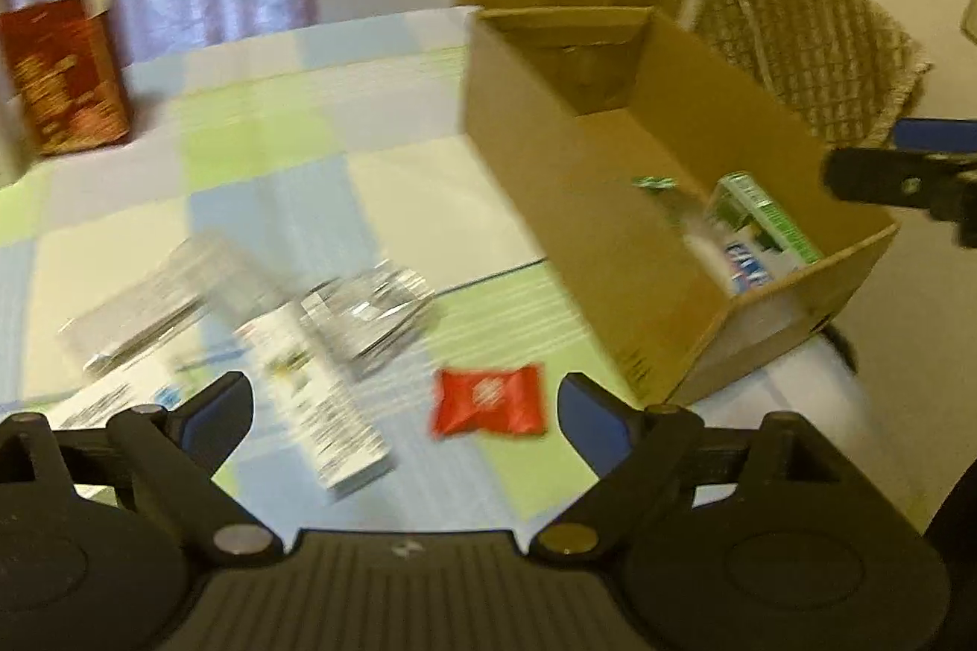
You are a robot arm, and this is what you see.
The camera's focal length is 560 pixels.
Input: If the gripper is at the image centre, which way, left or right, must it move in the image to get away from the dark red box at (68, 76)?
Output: Right
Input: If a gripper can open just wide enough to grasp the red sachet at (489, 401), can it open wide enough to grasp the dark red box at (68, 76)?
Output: No
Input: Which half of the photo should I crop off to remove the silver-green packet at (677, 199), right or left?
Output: Right
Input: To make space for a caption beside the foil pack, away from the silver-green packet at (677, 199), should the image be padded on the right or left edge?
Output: Left
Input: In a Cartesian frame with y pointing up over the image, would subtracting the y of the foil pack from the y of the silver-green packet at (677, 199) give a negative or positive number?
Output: Positive
